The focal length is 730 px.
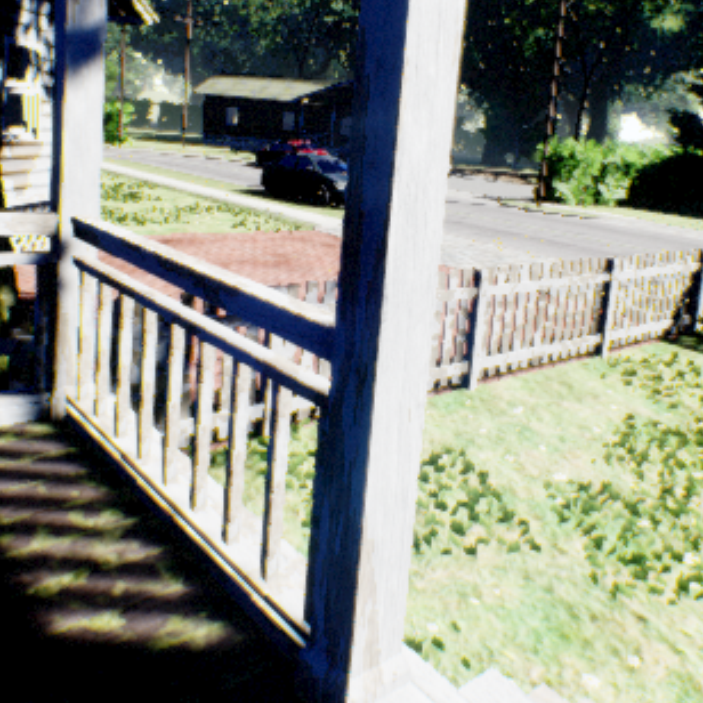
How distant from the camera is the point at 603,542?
5168mm

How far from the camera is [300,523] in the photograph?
17.0 ft

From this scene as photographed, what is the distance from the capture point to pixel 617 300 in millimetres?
9463

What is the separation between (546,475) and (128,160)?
1321 inches

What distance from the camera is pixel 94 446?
12.3 feet

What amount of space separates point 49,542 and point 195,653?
87cm

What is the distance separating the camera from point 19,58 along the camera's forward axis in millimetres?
13543

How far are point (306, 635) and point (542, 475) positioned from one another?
4035 millimetres

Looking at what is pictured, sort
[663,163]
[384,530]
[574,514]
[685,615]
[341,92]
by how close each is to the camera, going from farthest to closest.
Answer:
[341,92]
[663,163]
[574,514]
[685,615]
[384,530]

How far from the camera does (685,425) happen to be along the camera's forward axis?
24.0ft

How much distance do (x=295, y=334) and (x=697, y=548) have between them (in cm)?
405

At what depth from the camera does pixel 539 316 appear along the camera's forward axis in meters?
8.45

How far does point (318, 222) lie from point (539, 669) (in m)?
16.1

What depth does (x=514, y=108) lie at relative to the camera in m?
69.8

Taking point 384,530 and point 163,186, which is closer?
point 384,530

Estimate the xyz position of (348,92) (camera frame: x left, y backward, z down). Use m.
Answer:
(0.23, -53.40, -19.95)

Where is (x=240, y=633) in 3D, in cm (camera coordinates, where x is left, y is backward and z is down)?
(35, -258, 88)

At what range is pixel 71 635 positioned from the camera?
2.53m

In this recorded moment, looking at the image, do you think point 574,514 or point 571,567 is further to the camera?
point 574,514

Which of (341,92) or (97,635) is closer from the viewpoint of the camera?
(97,635)

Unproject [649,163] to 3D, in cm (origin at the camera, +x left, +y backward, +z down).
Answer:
(-1490, -3454, -946)

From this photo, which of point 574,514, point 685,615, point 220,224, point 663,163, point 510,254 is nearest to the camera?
point 685,615

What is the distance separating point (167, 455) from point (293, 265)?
35.1 feet
